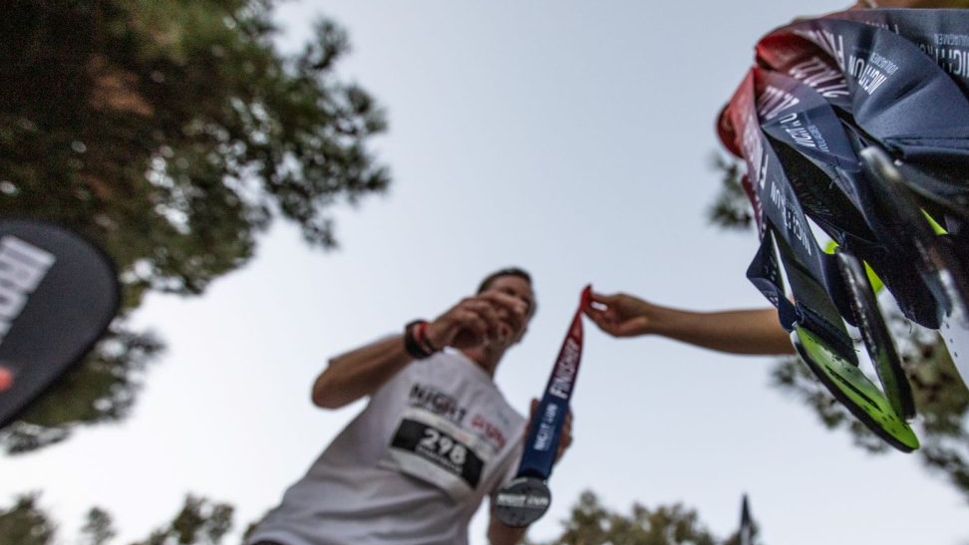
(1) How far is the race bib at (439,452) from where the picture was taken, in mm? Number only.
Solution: 1410
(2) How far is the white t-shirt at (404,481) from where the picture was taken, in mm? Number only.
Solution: 1359
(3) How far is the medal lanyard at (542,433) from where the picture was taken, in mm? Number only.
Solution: 1277
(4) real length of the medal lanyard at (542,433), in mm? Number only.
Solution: 451
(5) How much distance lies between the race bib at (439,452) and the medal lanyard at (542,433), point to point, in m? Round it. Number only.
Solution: 0.26
